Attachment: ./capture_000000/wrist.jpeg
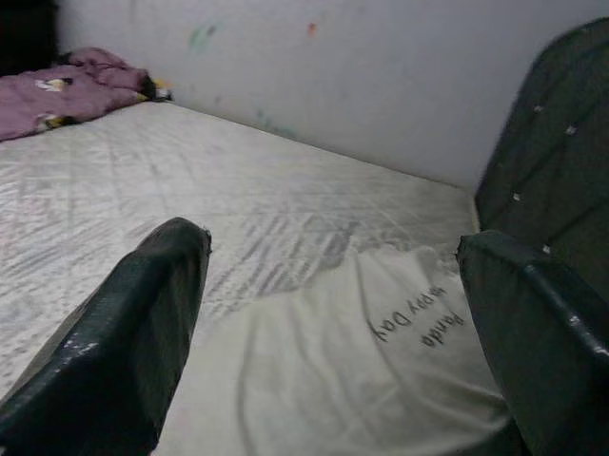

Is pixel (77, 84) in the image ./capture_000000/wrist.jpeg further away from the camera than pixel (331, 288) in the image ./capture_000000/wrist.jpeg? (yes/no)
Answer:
yes
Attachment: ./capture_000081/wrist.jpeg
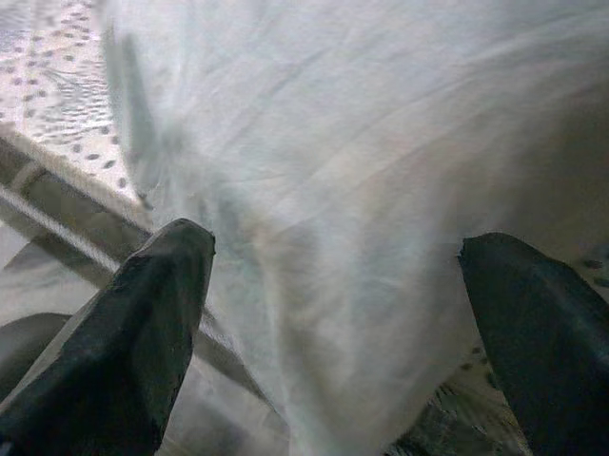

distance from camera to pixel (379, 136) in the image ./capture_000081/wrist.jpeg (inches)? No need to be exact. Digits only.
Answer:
4
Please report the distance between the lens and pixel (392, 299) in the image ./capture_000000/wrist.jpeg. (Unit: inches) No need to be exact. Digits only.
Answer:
19
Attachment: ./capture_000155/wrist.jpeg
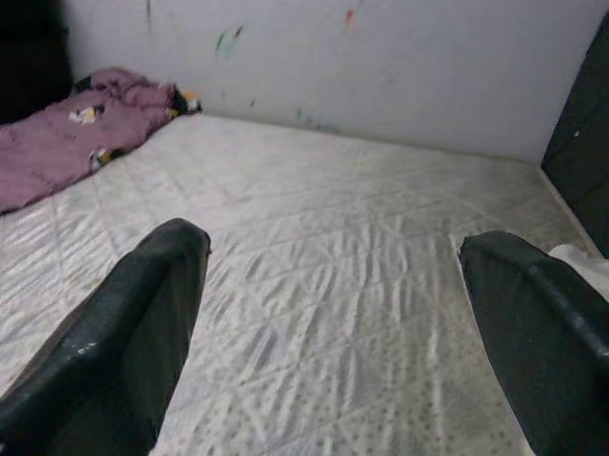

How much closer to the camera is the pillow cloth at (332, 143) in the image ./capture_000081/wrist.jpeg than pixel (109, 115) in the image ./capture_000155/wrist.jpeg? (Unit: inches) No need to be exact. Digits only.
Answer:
48
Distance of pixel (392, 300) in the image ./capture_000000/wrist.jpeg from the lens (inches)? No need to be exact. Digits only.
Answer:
19
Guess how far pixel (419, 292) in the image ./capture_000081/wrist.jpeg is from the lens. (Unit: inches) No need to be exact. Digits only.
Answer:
4
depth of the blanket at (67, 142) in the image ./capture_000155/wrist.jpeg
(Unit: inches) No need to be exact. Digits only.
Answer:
45
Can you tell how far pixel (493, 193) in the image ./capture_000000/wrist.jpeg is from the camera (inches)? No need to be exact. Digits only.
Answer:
43
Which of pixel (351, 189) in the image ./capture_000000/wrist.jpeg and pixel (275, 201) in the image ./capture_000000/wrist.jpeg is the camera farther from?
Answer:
pixel (351, 189) in the image ./capture_000000/wrist.jpeg
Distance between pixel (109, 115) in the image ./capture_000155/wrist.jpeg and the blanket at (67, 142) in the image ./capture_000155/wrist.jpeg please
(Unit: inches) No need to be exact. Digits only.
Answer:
9
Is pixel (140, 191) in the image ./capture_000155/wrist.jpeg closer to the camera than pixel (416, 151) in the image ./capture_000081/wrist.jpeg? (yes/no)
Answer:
no
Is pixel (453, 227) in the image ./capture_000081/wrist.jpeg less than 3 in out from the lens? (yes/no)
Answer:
no
